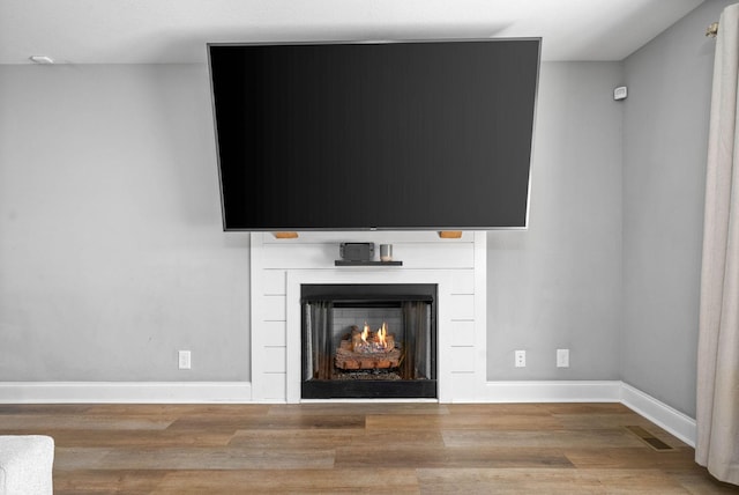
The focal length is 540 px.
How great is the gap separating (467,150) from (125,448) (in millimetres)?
2437

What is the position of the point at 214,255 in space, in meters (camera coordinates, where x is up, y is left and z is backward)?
(-0.05, 1.03, -3.61)

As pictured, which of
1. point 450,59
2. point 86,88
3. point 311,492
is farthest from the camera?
point 86,88

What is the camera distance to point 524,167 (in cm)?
314

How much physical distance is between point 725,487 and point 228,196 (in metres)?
2.87

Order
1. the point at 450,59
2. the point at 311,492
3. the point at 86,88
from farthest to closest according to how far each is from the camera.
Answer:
the point at 86,88 > the point at 450,59 > the point at 311,492

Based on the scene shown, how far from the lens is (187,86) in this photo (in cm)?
358

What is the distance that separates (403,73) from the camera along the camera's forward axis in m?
3.03

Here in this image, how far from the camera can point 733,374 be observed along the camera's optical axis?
2.22 meters

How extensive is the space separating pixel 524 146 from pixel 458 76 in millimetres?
547

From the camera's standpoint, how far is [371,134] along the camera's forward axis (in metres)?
3.12

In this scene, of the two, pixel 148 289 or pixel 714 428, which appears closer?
pixel 714 428

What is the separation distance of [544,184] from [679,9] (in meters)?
1.22

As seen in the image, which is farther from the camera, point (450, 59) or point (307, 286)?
point (307, 286)

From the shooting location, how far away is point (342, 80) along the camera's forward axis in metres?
3.05

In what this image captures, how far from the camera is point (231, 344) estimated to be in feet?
11.8

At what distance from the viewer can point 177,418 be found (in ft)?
10.7

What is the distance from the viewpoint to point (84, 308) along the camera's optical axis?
360 centimetres

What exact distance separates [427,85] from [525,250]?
130 cm

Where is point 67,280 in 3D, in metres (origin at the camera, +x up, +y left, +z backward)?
(-0.22, 2.00, -3.60)

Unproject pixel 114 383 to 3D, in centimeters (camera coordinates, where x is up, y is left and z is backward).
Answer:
(-90, 169, -360)

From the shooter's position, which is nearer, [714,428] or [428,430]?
[714,428]

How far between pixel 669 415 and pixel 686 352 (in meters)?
0.40
